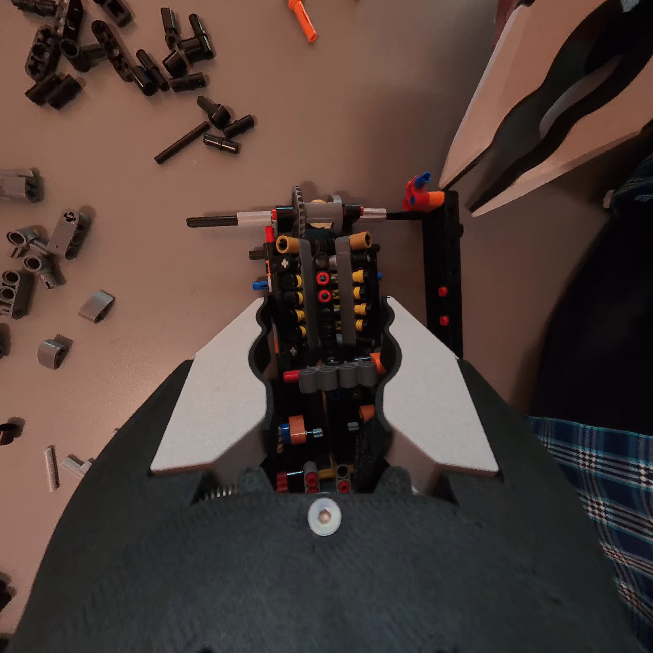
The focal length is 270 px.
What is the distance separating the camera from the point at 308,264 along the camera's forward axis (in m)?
0.126

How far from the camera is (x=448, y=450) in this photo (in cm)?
6.4

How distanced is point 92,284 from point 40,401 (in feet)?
0.220

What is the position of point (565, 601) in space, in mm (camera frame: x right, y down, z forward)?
(36, 42, 42)

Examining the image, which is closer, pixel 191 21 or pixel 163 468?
pixel 163 468

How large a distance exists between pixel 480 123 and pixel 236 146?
11.5cm

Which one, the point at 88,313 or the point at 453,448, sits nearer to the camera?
the point at 453,448

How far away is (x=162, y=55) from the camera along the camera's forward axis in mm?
132

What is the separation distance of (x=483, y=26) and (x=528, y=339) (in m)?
0.188

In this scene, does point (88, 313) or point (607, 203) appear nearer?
point (88, 313)

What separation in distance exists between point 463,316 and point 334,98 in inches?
5.77

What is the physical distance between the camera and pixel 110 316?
0.468ft

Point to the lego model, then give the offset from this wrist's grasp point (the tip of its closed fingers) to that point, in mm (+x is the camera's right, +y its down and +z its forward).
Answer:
(328, 282), offset (1, -4, -27)

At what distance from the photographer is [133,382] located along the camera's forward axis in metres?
0.148

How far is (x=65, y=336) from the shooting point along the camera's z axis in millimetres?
140

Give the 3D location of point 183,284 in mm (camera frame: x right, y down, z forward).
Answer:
(-77, -23, 147)

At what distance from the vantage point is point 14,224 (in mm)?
130

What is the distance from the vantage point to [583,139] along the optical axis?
0.377 ft
